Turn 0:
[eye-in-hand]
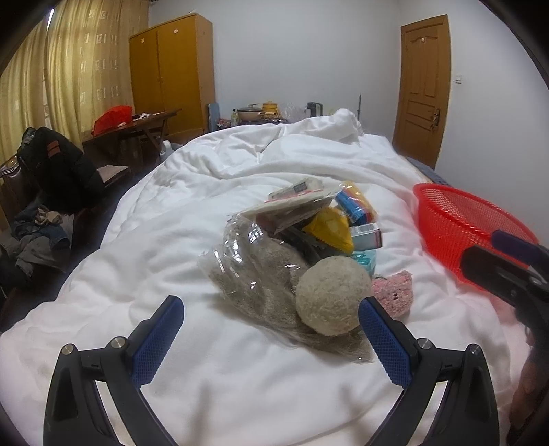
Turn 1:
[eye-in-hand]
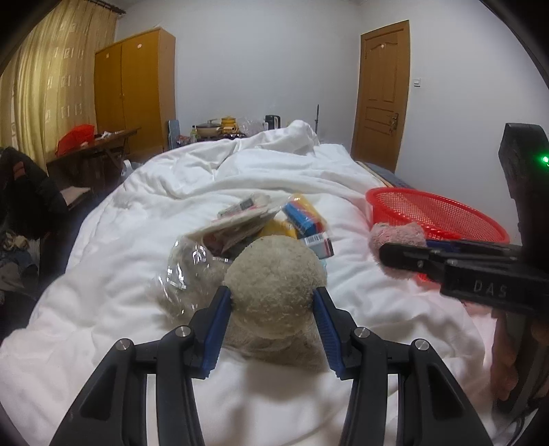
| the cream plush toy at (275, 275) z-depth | 0.11 m |
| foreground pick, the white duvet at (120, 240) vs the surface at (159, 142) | the white duvet at (120, 240) |
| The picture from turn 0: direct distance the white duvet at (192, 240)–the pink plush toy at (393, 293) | 0.23 m |
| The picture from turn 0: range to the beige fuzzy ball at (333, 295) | 0.15 m |
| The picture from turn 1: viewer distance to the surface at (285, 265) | 0.12 m |
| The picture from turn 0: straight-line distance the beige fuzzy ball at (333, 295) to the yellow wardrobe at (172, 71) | 2.43 m |
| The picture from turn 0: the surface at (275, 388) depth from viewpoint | 0.13 m |
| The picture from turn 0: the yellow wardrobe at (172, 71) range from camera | 1.48 m |
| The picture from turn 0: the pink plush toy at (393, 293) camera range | 0.18 m |
